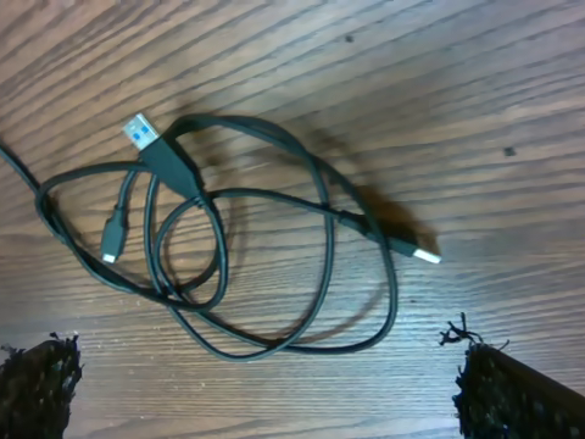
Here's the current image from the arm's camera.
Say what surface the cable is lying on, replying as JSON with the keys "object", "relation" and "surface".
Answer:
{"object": "cable", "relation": "on", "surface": "wood-grain surface"}
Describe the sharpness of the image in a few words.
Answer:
slightly soft, but details are visible
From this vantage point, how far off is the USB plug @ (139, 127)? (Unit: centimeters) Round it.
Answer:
16
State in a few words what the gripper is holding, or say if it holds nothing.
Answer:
nothing
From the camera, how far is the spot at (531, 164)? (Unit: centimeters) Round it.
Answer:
17
